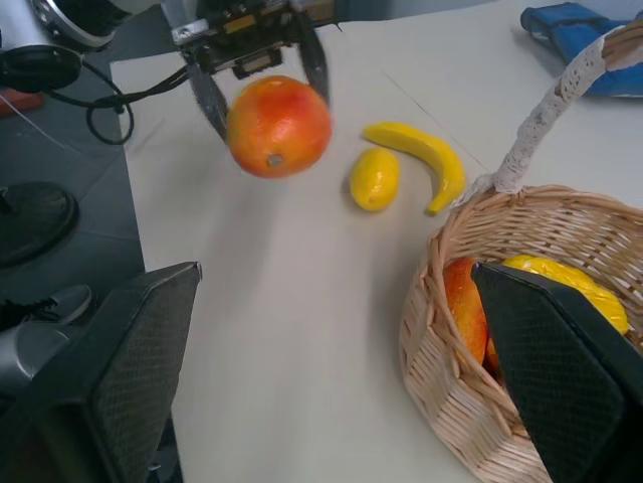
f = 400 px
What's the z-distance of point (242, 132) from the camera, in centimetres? ~23.6 cm
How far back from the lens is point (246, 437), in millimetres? ~277 mm
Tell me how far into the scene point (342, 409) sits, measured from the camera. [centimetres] ~28.7 cm
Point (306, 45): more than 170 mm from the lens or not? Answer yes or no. yes
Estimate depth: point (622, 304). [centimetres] ~30.1 cm
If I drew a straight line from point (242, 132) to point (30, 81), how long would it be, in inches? ~7.5 in
